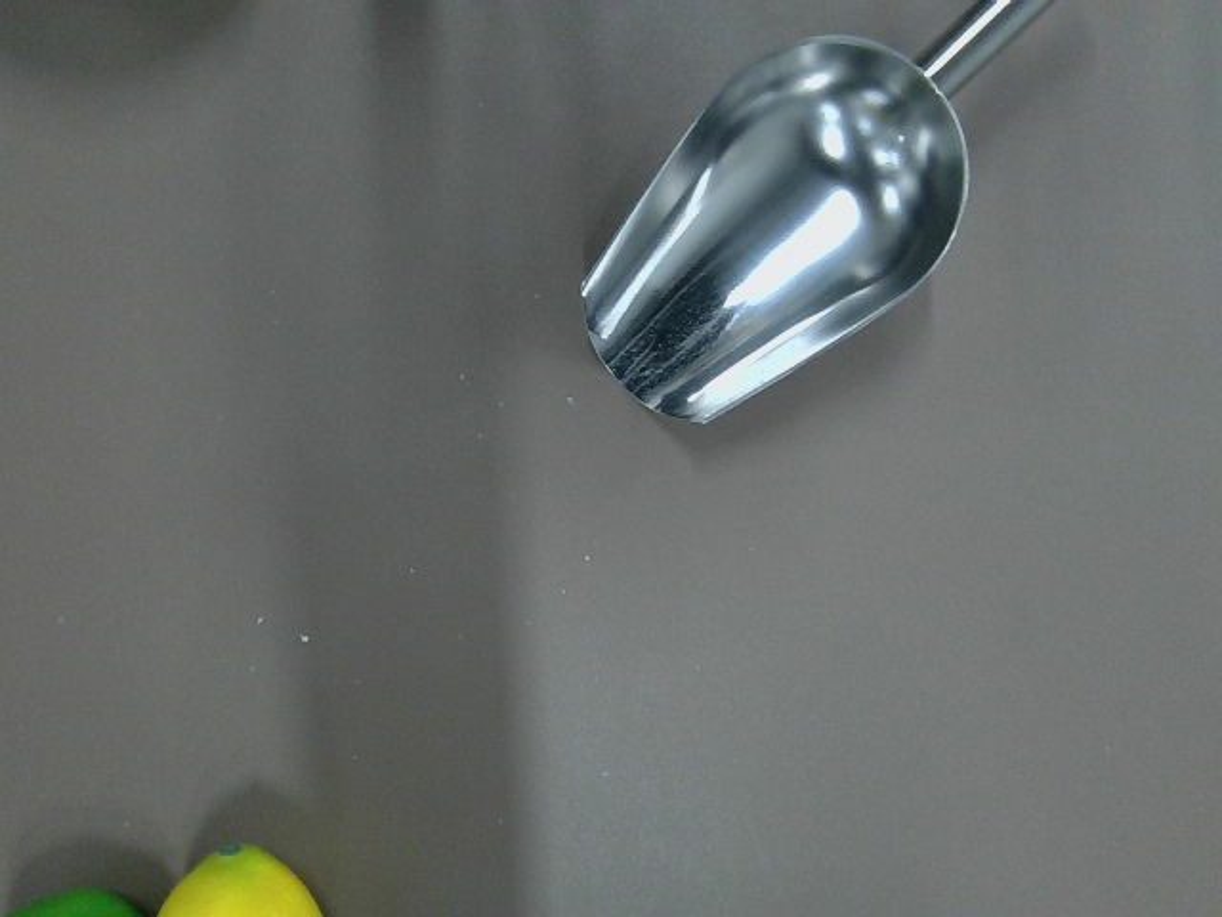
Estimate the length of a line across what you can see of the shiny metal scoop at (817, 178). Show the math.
Real span ≈ 9.7 cm
Opposite edges: (716, 99), (931, 267)
Apparent span = sqrt((931 - 716)^2 + (267 - 99)^2) = 273 px
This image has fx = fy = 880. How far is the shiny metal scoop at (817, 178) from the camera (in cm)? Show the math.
Distance from the camera = focal length * real span / apparent span = 880 * 9.7 / 273 = 31.3 cm
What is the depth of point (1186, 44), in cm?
33.8
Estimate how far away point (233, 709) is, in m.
0.356
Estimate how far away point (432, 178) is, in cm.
34.8
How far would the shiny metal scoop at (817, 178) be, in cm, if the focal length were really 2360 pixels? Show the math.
Distance from the camera = focal length * real span / apparent span = 2360 * 9.7 / 273 = 83.9 cm
